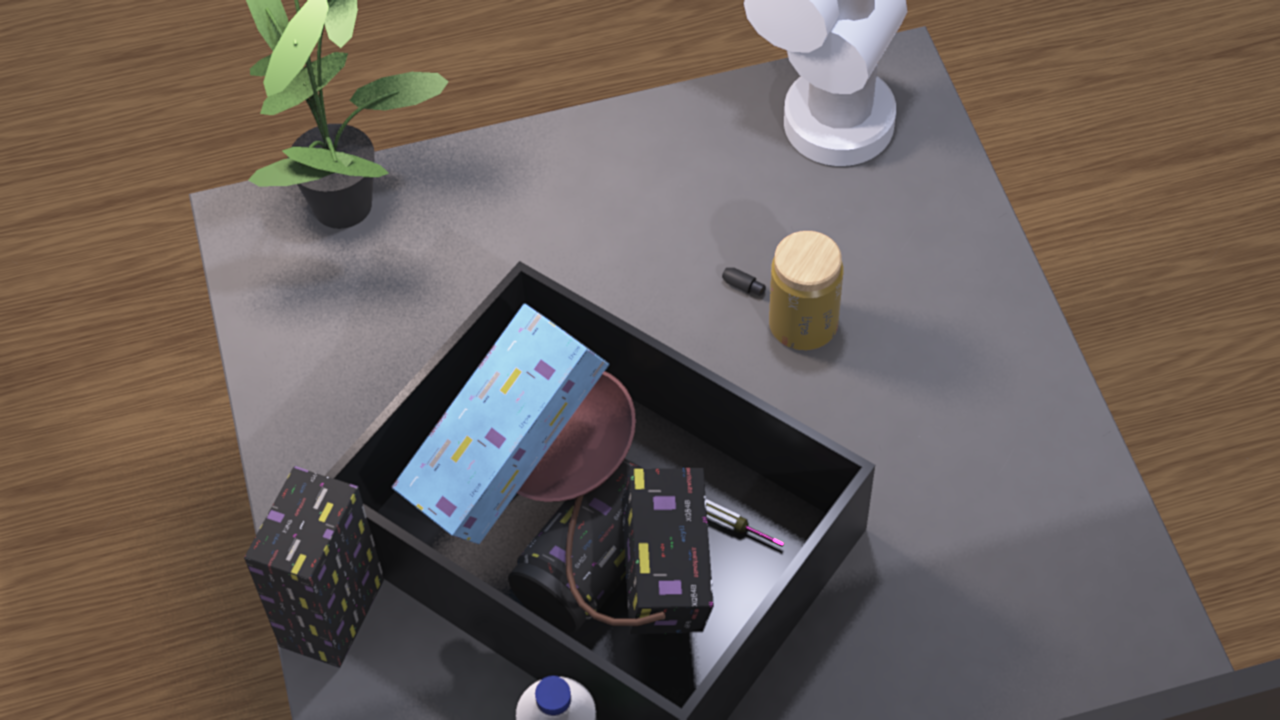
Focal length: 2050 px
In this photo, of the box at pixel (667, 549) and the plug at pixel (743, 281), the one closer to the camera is the box.
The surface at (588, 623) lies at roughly 188 cm from the camera.
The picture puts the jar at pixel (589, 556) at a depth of 183 cm.
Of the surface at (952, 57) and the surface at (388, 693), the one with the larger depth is the surface at (952, 57).
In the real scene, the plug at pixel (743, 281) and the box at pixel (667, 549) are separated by 40 cm, point to point.
